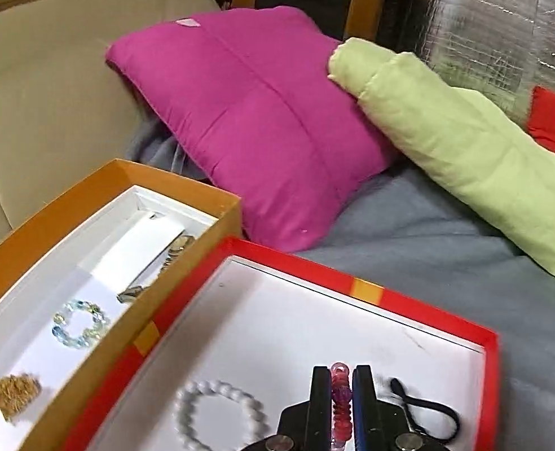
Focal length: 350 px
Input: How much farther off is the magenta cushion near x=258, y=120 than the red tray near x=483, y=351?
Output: 12.4cm
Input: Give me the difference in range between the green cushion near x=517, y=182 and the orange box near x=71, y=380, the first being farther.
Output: 17.4cm
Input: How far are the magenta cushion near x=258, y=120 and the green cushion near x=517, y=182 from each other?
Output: 31.9cm
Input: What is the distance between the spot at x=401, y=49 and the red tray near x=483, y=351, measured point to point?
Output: 90.2cm
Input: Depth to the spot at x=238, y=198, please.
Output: 33.4cm
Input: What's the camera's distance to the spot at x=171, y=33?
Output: 38.9cm
